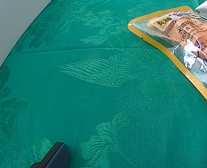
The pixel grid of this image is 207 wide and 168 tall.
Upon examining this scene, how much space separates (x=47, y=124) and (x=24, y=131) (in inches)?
0.90

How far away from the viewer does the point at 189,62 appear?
137mm

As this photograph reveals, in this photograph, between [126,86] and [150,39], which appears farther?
[150,39]

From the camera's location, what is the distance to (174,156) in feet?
0.327

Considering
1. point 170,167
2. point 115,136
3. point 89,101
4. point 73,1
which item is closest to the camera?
point 170,167

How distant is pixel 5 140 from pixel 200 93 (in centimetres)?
17.4

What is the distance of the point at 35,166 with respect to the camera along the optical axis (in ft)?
0.278

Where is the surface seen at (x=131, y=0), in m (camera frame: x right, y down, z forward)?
(0.038, -0.131, 0.250)

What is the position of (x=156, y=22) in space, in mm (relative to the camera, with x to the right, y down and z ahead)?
(51, -63, 162)

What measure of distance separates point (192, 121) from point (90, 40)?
0.138 meters

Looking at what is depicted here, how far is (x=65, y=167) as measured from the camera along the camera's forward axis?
10.5 cm

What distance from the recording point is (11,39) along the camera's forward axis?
8.63 inches

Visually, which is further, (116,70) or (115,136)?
(116,70)

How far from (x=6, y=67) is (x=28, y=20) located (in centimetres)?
9.6

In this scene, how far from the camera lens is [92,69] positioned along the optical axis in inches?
6.46

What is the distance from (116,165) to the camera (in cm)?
10.5

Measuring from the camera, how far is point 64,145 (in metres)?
0.110

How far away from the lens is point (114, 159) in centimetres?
10.8

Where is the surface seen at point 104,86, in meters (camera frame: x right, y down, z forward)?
(0.001, 0.002, 0.149)

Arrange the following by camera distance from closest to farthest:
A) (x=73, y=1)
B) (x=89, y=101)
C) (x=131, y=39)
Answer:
1. (x=89, y=101)
2. (x=131, y=39)
3. (x=73, y=1)

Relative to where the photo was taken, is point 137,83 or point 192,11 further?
point 192,11

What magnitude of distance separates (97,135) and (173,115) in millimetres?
58

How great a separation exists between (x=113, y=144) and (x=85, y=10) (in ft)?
0.687
